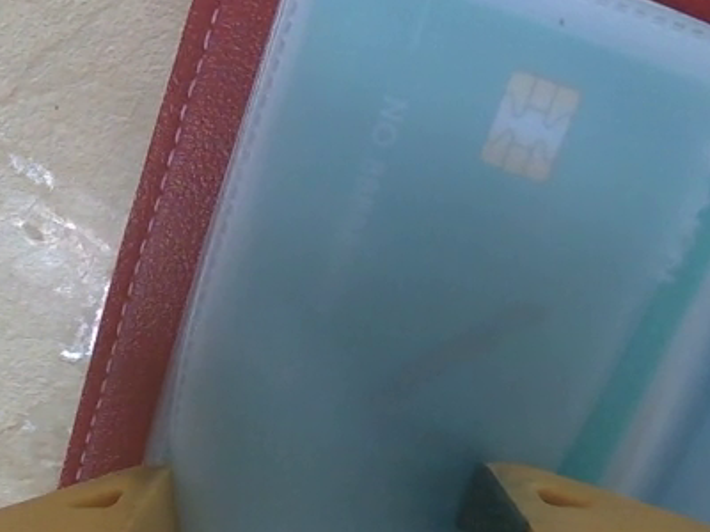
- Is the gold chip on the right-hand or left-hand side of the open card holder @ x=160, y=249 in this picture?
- Right.
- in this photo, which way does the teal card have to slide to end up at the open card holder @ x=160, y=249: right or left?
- Left.
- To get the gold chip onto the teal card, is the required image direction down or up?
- Down.
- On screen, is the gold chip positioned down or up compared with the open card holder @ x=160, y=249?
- Up.
